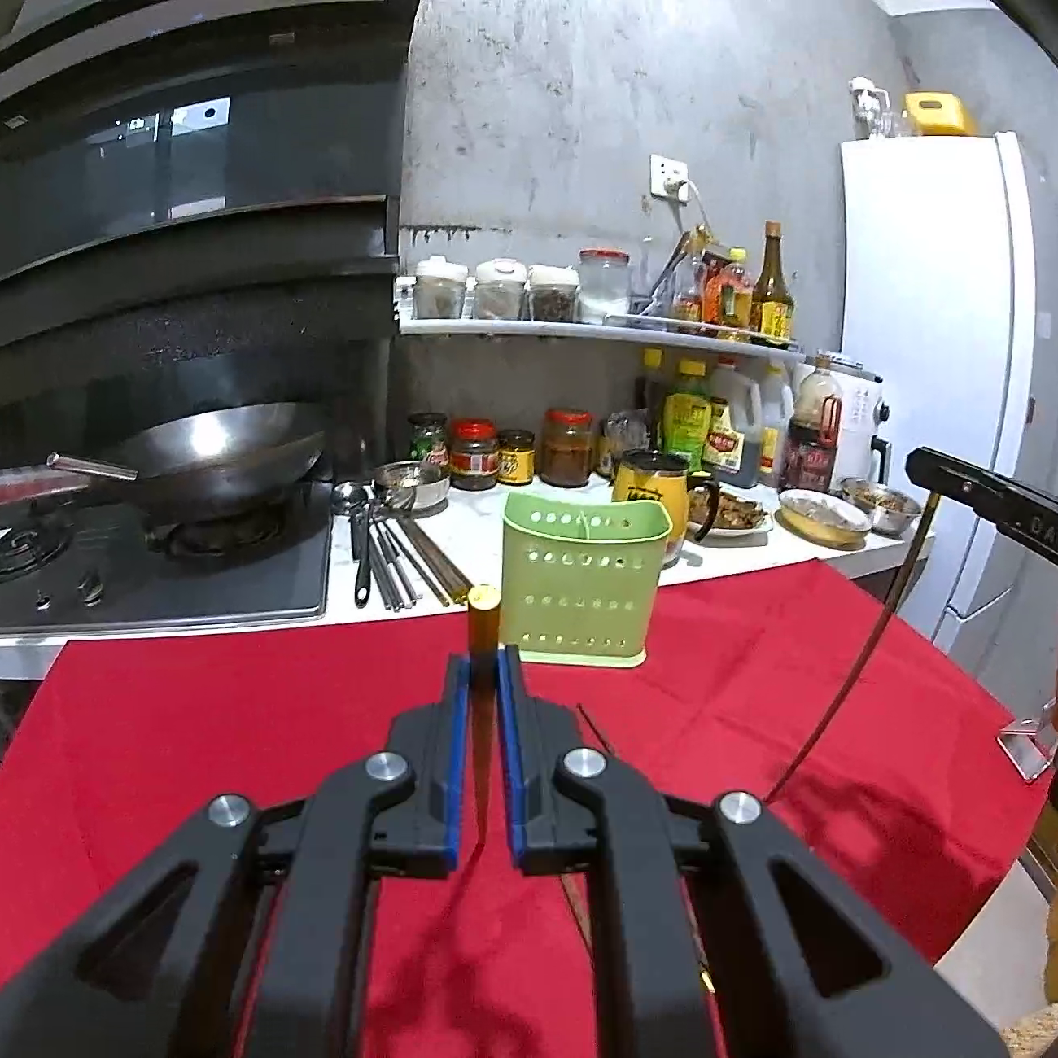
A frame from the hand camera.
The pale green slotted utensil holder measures 5.2 inches across.
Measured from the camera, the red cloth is 12.9 inches away.
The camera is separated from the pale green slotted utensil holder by 15.8 inches.
